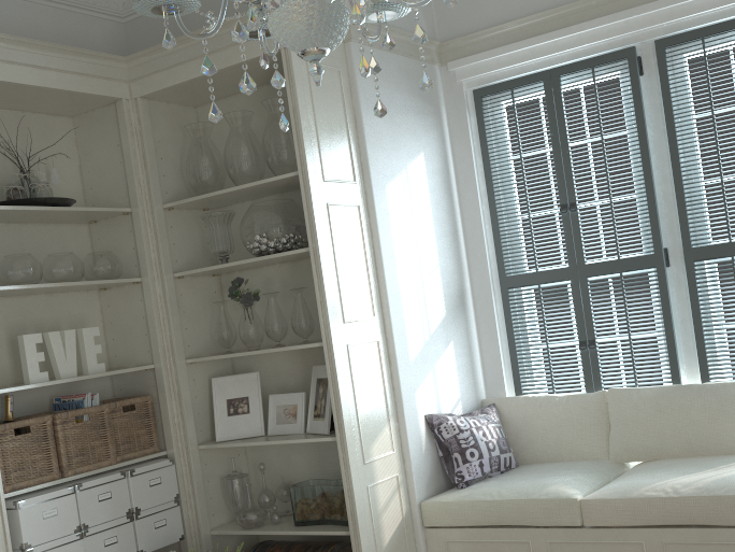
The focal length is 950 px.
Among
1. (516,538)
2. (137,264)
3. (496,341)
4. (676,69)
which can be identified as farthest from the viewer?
(496,341)

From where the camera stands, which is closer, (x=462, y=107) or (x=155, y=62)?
(x=155, y=62)

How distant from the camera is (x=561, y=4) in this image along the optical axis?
15.1 feet

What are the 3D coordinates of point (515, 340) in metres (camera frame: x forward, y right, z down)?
(4.80, 0.75, 0.33)

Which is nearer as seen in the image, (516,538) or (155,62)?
(516,538)

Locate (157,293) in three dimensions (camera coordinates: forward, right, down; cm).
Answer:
(453, -98, 8)

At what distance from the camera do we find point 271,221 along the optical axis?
425 cm

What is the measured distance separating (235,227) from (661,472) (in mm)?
2325

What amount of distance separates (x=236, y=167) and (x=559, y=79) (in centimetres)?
160

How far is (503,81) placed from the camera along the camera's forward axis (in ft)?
15.9

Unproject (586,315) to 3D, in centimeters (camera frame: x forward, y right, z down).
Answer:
(457, 106, 19)

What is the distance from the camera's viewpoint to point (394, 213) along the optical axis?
175 inches

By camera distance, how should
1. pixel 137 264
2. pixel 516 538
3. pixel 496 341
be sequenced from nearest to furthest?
pixel 516 538 → pixel 137 264 → pixel 496 341

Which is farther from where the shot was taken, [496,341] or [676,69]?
[496,341]

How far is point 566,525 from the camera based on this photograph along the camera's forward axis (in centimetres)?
386

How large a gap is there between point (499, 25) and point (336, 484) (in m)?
2.36

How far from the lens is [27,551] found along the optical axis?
3.76 metres

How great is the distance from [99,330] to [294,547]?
142 cm

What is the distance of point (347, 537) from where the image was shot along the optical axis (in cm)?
447

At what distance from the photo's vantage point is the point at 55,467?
4.04m

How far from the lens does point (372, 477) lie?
407cm

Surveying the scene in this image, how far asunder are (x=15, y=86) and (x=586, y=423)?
293cm

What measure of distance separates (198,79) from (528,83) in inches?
62.1
